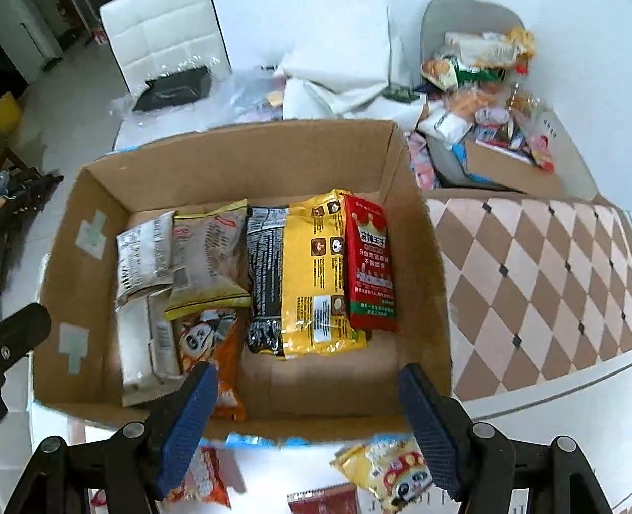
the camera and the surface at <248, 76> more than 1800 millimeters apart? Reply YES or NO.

NO.

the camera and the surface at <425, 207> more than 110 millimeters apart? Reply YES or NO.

YES.

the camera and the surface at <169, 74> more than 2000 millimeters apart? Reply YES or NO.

NO.

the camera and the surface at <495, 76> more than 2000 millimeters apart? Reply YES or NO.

NO.

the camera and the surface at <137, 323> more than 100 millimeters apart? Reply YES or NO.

YES.

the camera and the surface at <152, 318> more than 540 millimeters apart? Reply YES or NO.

NO.

